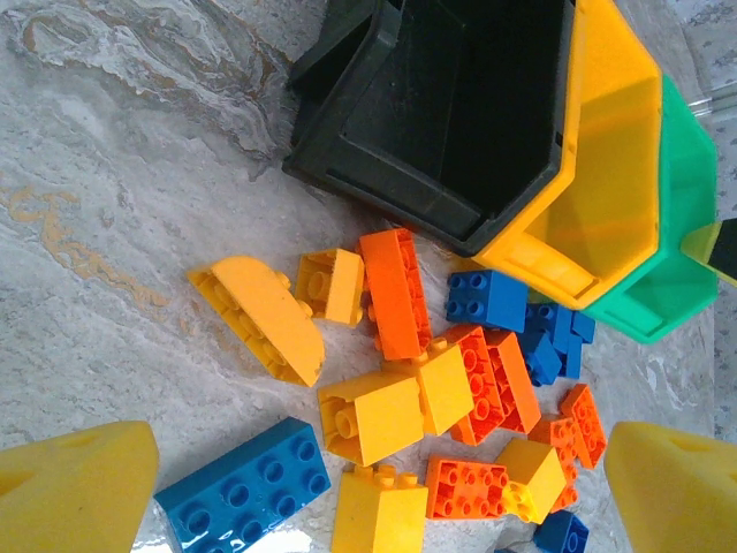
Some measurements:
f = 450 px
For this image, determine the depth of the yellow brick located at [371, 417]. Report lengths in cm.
20.4 cm
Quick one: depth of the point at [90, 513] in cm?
7.4 cm
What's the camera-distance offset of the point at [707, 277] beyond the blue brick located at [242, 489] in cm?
18.7 cm
